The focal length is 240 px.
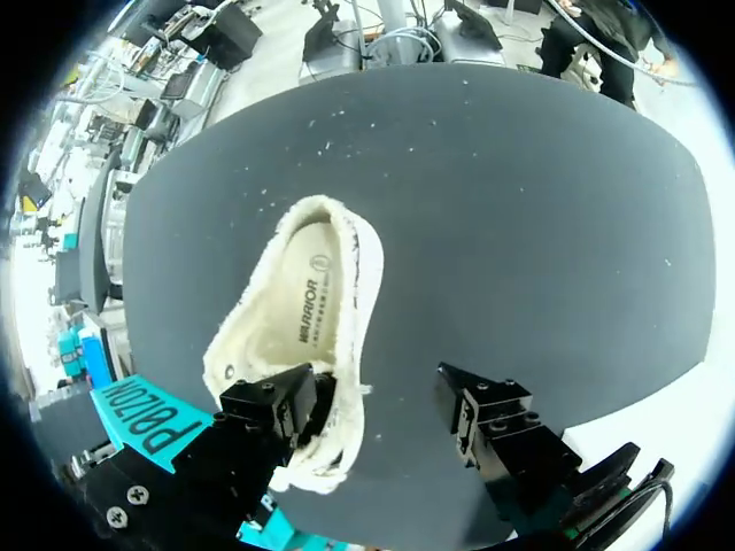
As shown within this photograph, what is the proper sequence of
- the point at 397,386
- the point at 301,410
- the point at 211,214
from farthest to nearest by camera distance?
the point at 211,214, the point at 397,386, the point at 301,410

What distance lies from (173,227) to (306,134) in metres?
0.235

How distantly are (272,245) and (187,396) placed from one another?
328 mm

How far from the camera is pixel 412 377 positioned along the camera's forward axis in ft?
0.615

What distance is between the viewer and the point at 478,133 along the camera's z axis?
16.4cm

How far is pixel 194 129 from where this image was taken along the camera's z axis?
3.611ft

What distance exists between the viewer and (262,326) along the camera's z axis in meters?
0.151

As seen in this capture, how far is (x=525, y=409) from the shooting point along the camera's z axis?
0.064 m

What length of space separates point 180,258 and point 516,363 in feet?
1.301

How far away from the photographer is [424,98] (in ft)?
0.562

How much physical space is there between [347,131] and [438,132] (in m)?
0.080

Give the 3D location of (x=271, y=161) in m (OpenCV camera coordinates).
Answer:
(-0.104, -0.122, 0.207)

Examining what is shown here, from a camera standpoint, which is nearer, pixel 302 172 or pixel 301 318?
pixel 301 318

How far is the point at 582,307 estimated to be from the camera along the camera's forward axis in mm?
151

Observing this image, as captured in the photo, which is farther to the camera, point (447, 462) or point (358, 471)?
point (358, 471)

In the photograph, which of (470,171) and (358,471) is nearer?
(470,171)

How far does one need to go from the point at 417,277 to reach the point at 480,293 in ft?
0.166

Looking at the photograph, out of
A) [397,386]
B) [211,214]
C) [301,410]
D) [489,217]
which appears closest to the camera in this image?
[301,410]

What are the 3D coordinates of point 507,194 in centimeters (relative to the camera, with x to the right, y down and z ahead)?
(10.5, -7.0, 16.3)

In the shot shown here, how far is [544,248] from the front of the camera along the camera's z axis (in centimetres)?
15.8

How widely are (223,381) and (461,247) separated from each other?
18.6 cm

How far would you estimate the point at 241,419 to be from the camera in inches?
2.39

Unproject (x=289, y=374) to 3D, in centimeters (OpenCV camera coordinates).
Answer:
(-3.5, 3.8, 9.1)
